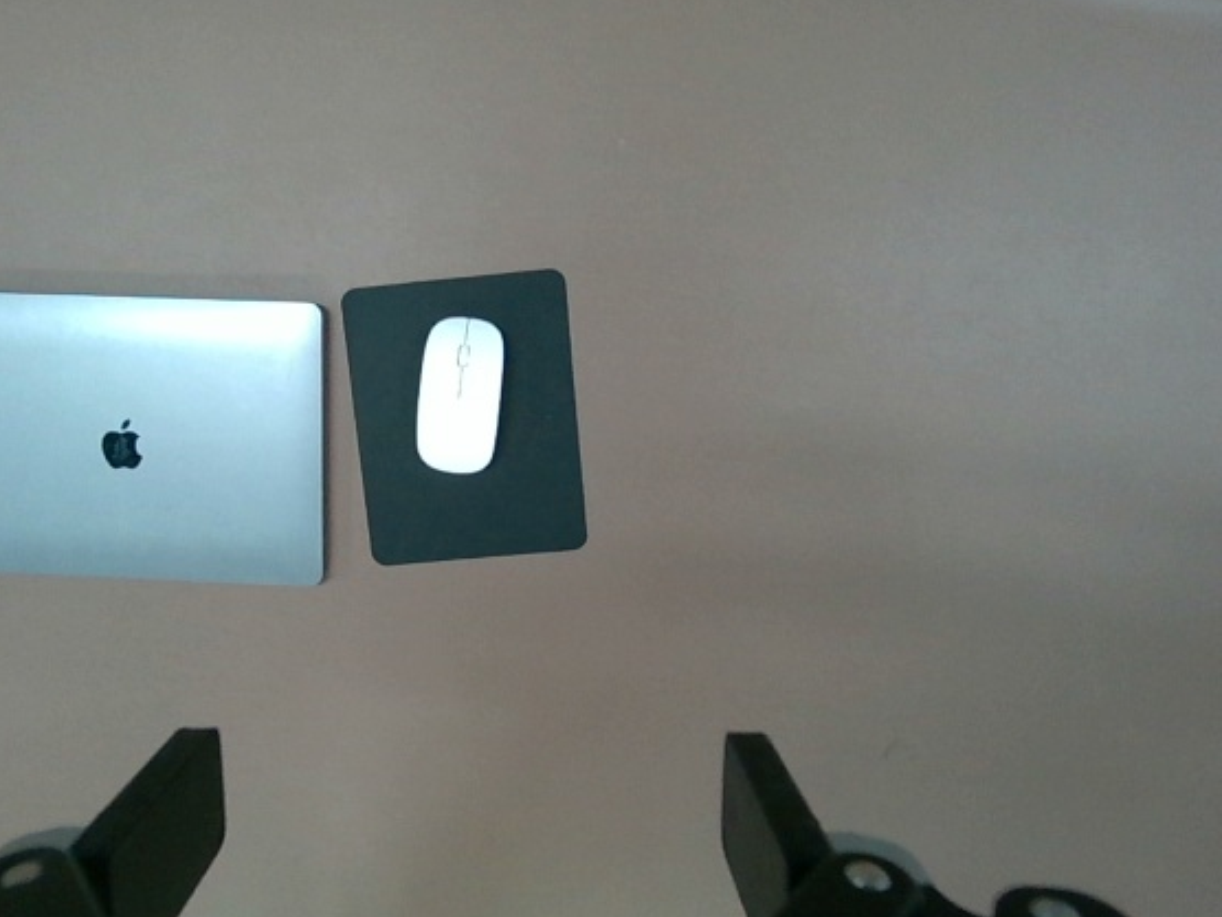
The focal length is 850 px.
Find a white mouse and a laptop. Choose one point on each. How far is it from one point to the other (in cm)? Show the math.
White mouse: at (462, 366), depth: about 60.6 cm
Laptop: at (110, 434), depth: about 63.0 cm
Offset in the image plane: about 26.8 cm
Depth offset = 63.0 - 60.6 = 2.4 cm
Distance = sqrt(offset in the image plane^2 + depth offset^2) = sqrt(26.8^2 + 2.4^2) = 26.9 cm
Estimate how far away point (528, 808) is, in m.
0.675
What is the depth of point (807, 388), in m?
0.624
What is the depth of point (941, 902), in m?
0.108
